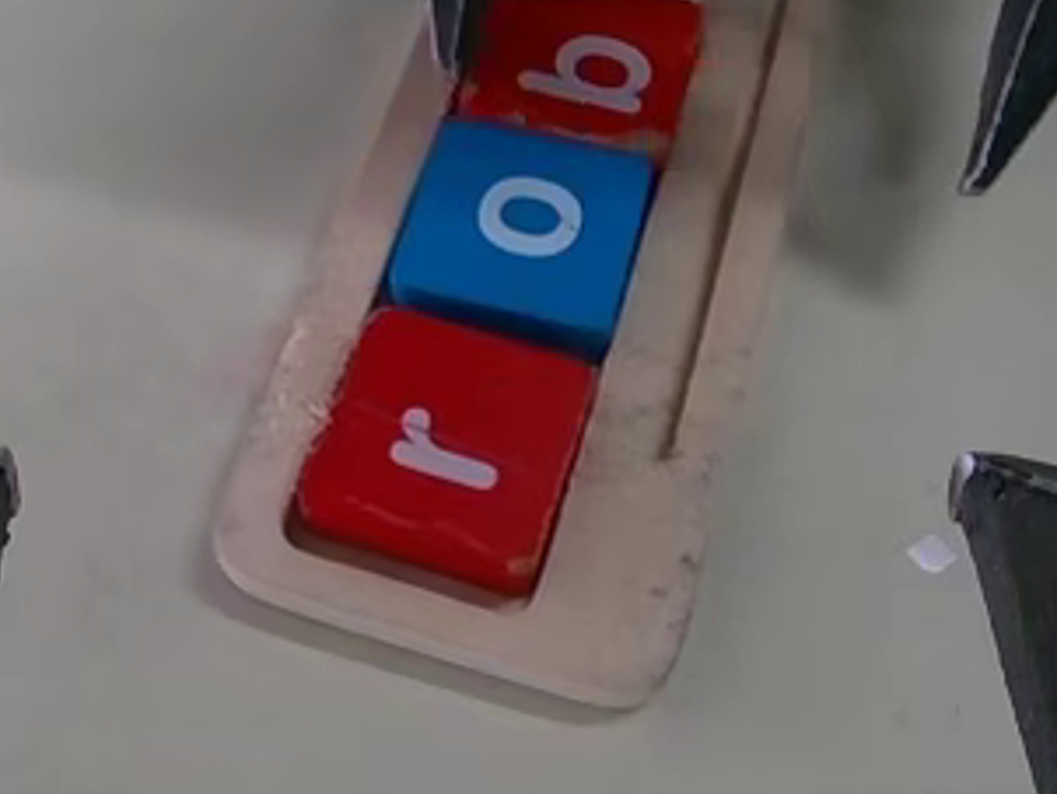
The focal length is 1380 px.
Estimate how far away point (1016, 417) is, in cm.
18.2
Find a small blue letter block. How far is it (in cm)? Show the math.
Location: (519, 239)
Endpoints: (412, 200), (631, 262)
Size in pixels = √((631 - 412)² + (262 - 200)²) = 228 px
Real size ≈ 3.1 cm
Distance from the camera = focal length · real size / size in pixels = 1380 · 3.1 / 228 = 18.8 cm
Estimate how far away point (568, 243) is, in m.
0.19
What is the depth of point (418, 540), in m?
0.17
